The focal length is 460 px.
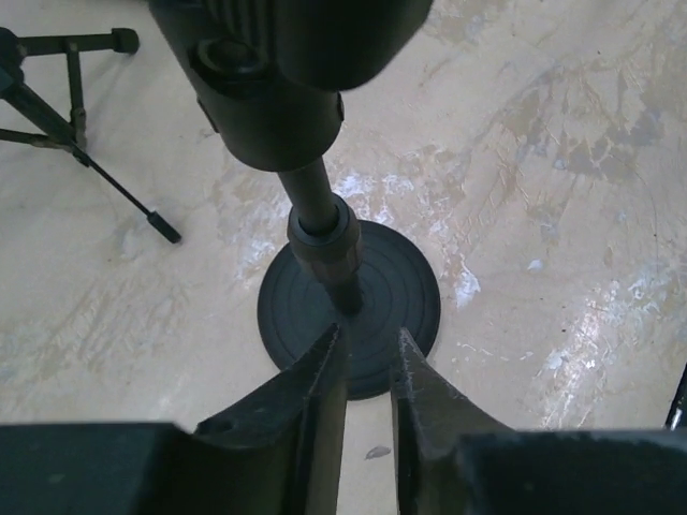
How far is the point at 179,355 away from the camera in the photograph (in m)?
0.286

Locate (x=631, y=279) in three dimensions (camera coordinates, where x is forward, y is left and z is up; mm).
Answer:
(276, -185, -14)

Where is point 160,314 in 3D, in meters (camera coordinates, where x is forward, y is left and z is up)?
(0.294, 0.111, -0.035)

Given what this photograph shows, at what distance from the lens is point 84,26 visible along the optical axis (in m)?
0.367

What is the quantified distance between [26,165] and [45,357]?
134 mm

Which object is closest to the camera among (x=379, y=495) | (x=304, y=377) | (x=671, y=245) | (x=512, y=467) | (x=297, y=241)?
(x=512, y=467)

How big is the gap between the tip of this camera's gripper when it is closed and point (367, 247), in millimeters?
141

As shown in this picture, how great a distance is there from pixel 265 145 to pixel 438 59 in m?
0.296

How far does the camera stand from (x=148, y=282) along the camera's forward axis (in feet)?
0.988

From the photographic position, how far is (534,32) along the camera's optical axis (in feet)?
1.109

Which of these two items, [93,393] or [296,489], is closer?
[296,489]

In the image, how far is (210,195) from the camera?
316 mm

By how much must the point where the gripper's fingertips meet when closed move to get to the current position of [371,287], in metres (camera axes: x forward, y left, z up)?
(0.128, -0.009, 0.008)

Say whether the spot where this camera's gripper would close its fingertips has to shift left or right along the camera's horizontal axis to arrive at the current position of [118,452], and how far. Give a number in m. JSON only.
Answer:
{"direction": "left", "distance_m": 0.025}

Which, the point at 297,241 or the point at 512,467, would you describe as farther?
the point at 297,241

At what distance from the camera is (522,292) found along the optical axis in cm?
28.0

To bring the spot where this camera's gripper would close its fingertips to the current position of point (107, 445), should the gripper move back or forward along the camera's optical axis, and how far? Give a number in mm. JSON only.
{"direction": "back", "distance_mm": 113}

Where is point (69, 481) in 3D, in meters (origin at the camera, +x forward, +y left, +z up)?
(0.034, 0.019, -0.015)

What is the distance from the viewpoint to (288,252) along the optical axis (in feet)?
0.951

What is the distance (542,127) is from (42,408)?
0.362 m

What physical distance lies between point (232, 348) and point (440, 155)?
18.4cm

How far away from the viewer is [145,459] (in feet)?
0.112

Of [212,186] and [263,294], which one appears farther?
[212,186]

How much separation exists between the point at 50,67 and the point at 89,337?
0.206 metres

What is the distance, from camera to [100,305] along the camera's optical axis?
0.299m

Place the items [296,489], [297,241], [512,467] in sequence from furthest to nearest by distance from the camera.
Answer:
[297,241]
[296,489]
[512,467]

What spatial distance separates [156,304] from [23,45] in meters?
0.157
